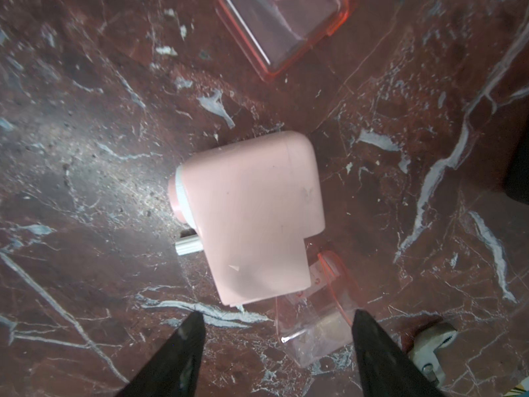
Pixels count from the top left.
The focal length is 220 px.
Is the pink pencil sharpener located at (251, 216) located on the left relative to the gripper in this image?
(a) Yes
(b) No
(a) Yes
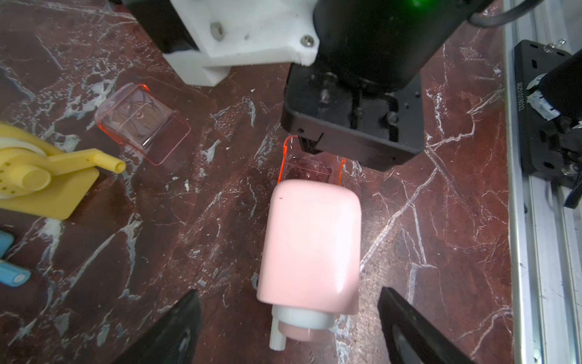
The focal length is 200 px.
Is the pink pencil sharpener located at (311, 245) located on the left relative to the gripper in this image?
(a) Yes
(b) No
(b) No
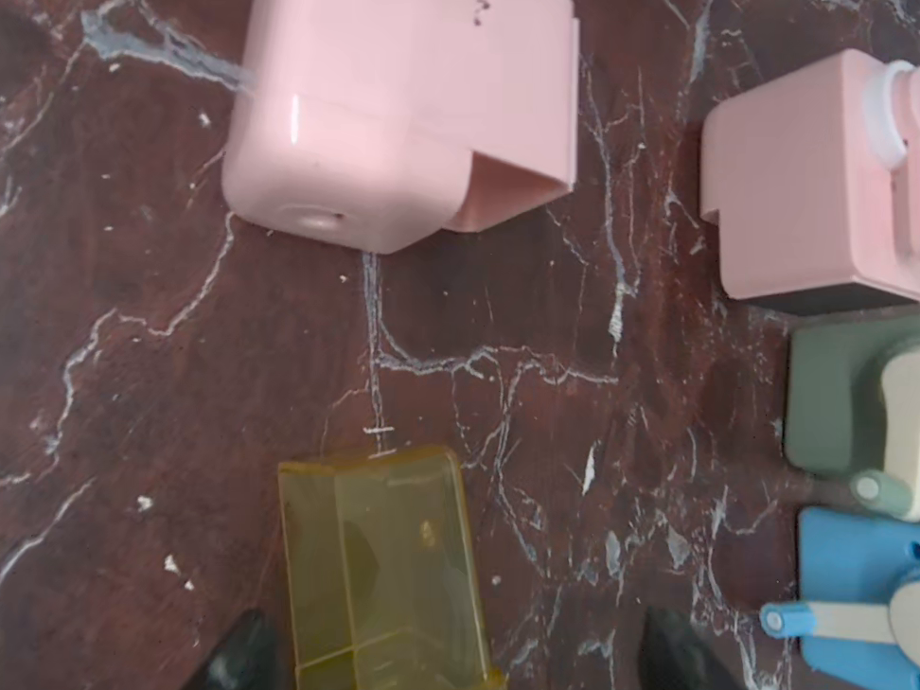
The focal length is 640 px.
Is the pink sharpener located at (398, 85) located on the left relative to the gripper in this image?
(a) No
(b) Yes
(b) Yes
